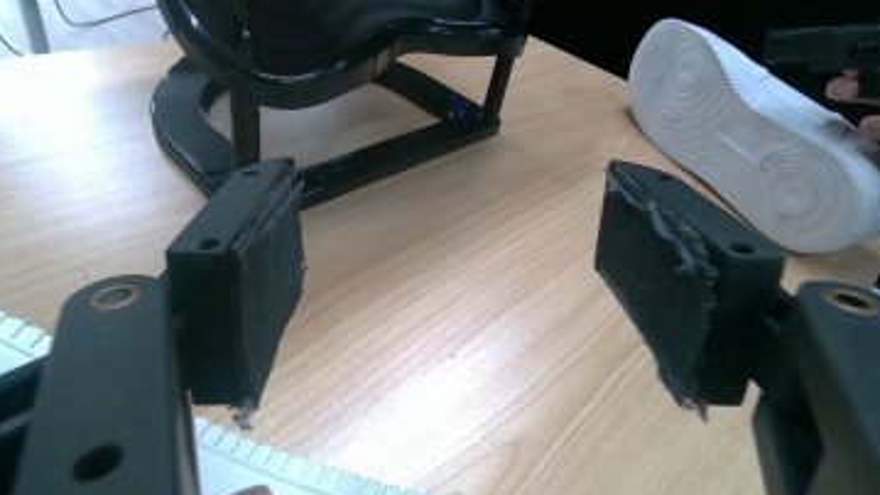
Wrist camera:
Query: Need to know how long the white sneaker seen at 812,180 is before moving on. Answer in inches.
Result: 10.2 inches
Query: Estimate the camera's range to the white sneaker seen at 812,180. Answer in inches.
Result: 15.7 inches
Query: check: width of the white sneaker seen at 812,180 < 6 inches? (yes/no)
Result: yes
